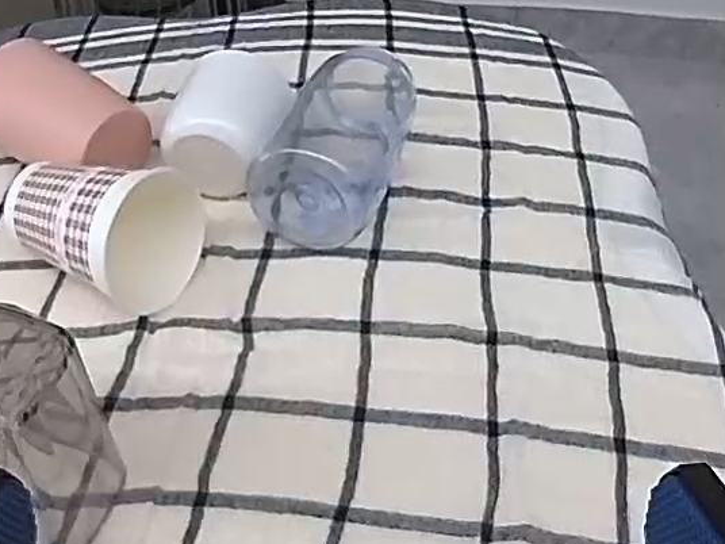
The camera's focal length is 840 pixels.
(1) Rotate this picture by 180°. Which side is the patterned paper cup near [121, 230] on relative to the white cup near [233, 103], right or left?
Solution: right
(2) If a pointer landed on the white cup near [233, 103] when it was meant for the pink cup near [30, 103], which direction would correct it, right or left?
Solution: left
